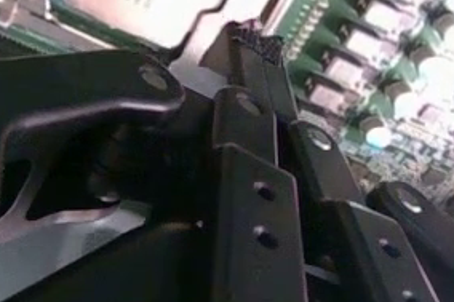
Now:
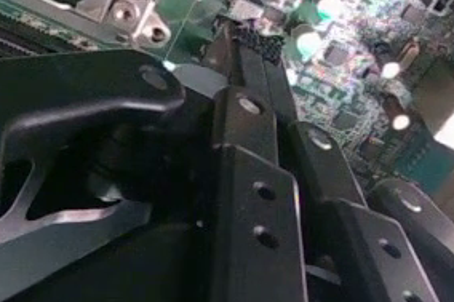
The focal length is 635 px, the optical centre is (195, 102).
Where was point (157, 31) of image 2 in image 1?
hidden
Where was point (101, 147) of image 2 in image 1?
on the gripper
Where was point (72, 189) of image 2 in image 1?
on the gripper
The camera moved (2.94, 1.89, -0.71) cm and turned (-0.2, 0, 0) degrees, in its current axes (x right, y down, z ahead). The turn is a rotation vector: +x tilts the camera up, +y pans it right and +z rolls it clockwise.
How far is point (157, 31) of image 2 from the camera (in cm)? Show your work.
Same point in image 1: hidden, so can't triangulate
Depth by eye ≈ 21.4 cm
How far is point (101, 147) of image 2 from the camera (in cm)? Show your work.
Same point in image 1: it moves with the camera, so can't triangulate
Depth by eye ≈ 10.6 cm
